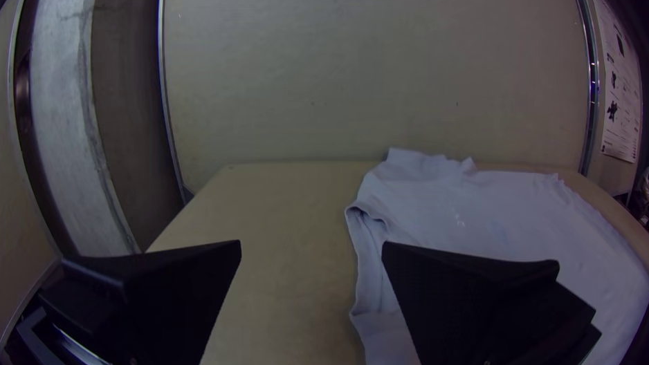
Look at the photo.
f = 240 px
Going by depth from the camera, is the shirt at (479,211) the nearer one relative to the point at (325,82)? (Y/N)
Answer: Y
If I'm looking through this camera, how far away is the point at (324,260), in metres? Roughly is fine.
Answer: about 0.25 metres
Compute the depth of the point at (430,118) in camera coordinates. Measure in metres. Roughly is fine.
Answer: about 0.53 metres
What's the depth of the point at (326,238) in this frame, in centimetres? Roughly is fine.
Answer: about 29 centimetres
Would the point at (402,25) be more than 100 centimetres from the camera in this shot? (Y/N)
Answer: N
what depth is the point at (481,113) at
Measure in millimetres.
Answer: about 516 millimetres
